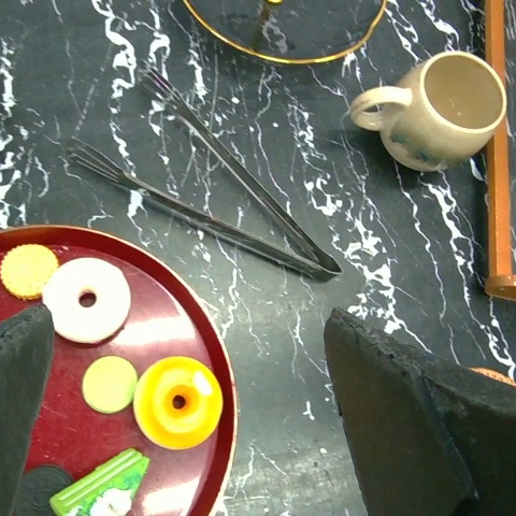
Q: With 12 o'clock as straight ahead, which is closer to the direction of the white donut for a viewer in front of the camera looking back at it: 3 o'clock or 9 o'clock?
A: 3 o'clock.
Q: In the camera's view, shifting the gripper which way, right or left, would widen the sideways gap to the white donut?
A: Right.
